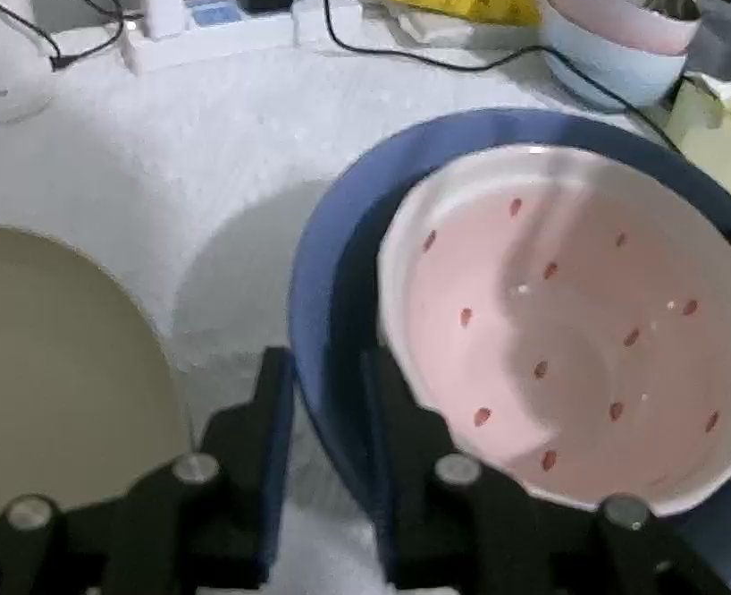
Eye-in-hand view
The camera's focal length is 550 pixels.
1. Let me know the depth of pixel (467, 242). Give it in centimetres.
~18.0 cm
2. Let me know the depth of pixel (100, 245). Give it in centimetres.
~24.6 cm
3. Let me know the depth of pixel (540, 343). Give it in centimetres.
~19.0 cm
